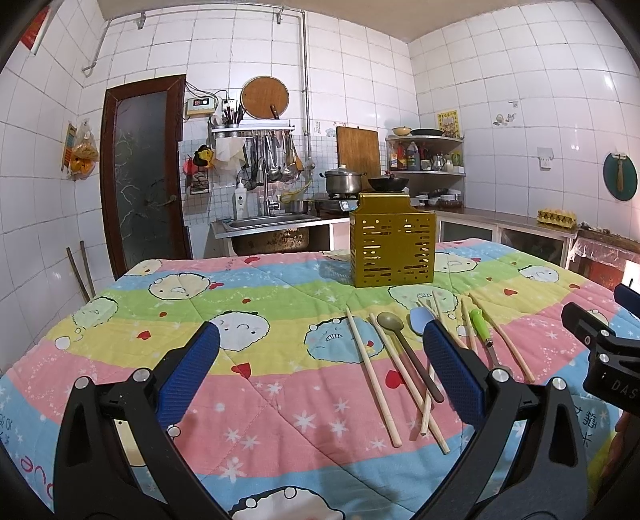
> delta depth the dark handle at (390, 322) vs the colourful cartoon quilt at (240, 360)?
5.1 cm
> delta depth pixel (207, 247) vs the green handle at (480, 324)?
135.3 cm
> delta depth the dark door at (144, 176) vs the gold perforated utensil holder at (392, 250)?
89.9 cm
> delta depth pixel (385, 164) vs pixel (324, 445)?
199.6 cm
> delta depth pixel (457, 161) vs pixel (330, 205)?
36.8 cm
> Measure the straight-line distance from pixel (385, 164) to the dark door at (144, 176).
201.2 cm
